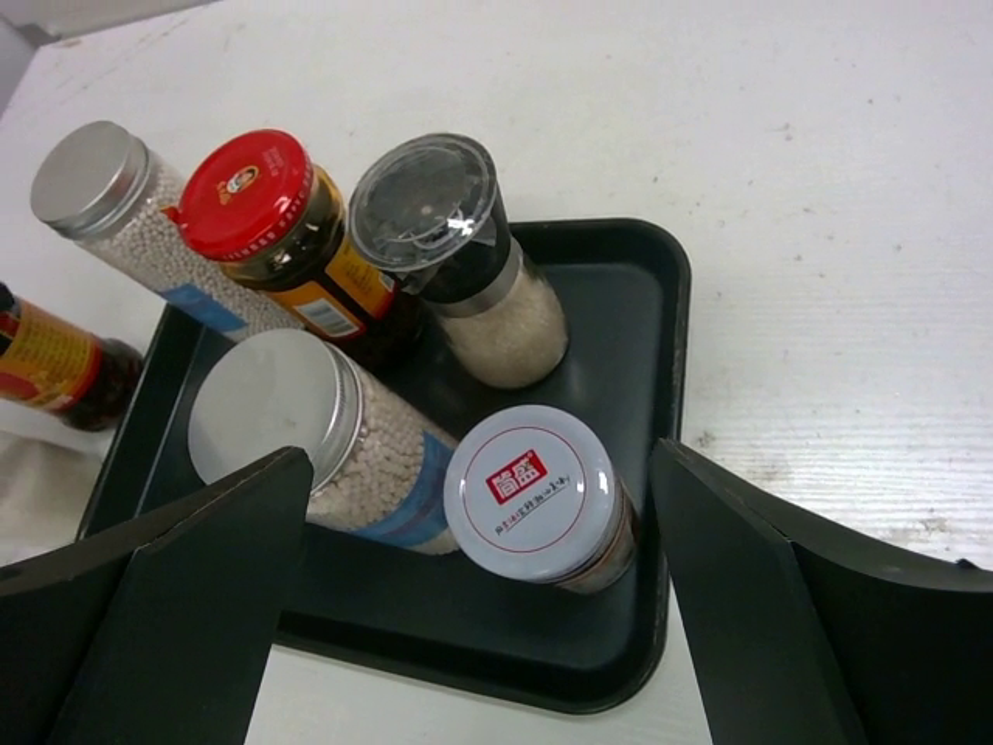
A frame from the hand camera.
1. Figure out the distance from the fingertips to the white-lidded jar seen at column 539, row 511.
approximately 2.7 in
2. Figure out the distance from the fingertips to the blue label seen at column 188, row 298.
approximately 9.9 in
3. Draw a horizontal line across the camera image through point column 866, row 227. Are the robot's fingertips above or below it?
below
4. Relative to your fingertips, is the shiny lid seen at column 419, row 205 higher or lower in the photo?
higher
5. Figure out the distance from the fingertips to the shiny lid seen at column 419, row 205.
approximately 4.6 in
